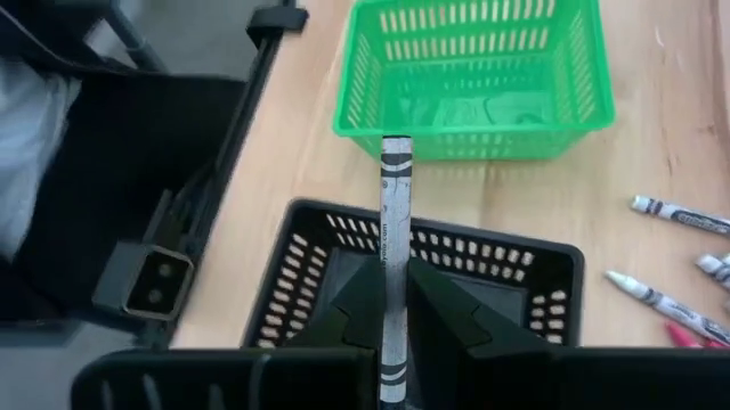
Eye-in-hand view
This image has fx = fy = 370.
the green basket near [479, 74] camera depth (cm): 28
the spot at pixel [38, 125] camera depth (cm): 53
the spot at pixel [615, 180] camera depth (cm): 23
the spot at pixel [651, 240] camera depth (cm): 21
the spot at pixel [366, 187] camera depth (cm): 27
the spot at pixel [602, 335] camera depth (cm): 20
